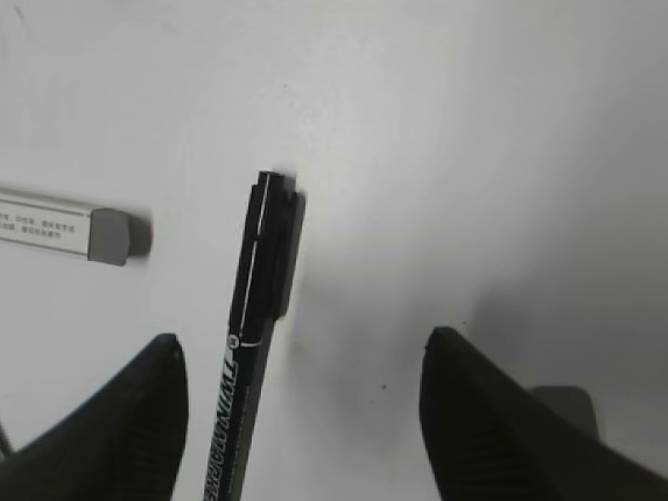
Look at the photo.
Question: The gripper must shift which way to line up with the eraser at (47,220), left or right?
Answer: Left.

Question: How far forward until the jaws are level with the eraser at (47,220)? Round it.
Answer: The eraser at (47,220) is 0.06 meters ahead.

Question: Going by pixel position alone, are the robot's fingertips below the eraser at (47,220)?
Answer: Yes.

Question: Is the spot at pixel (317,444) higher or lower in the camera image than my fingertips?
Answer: The spot at pixel (317,444) is lower in the camera image.

